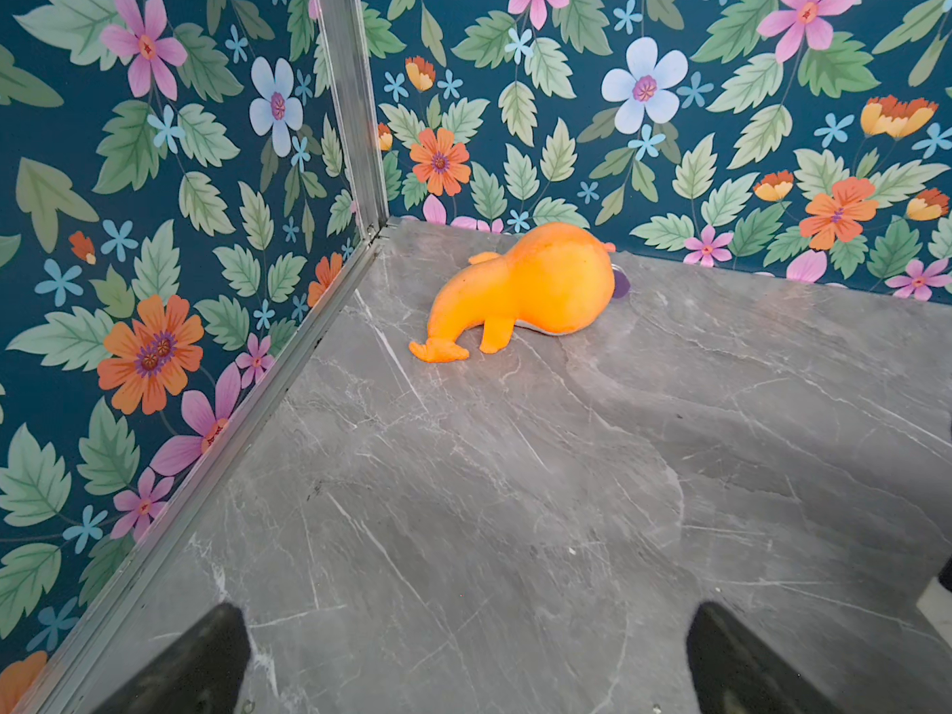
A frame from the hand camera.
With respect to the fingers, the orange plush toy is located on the right.
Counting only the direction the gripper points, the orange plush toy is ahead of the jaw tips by 37.6cm.
